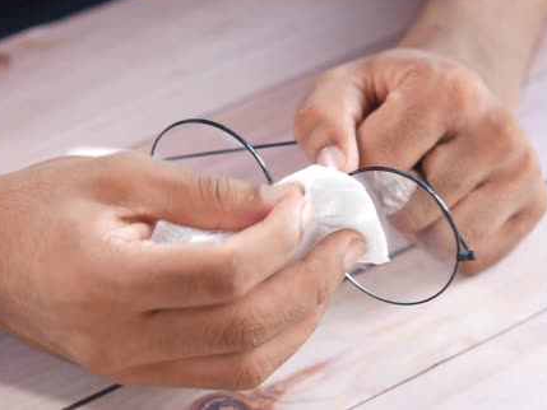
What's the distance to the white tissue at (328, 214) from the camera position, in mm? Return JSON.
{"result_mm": 452}
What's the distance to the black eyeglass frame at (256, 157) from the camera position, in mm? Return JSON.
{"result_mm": 475}
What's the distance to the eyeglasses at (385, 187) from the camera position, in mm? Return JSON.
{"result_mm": 483}
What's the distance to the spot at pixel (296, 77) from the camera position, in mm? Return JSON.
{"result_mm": 596}
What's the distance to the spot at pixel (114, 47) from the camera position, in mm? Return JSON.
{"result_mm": 622}
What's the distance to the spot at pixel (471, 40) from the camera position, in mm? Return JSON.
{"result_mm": 575}
